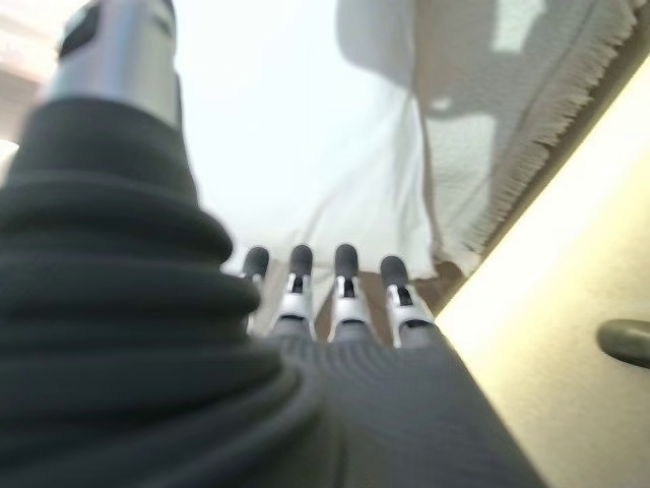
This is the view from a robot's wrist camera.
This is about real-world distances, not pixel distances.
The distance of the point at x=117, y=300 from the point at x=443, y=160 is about 39.2 centimetres.
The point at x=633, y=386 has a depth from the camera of 41.5 centimetres.
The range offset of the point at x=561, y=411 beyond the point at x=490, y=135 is 12.4 centimetres.
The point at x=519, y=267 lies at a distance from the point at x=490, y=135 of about 30.2 centimetres.
